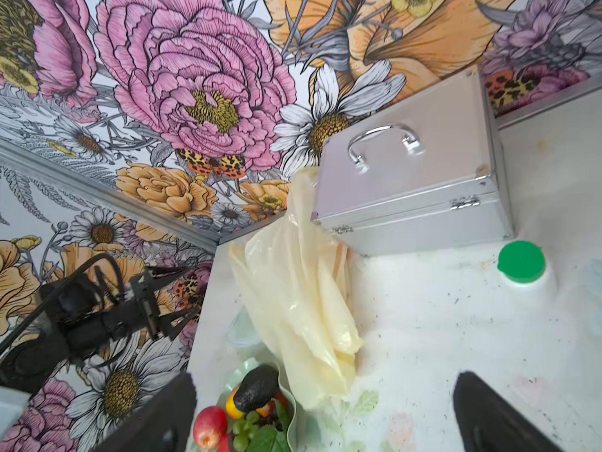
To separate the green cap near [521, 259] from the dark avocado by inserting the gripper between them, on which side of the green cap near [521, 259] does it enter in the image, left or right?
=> Left.
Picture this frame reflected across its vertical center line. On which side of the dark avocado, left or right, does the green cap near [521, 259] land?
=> Left.
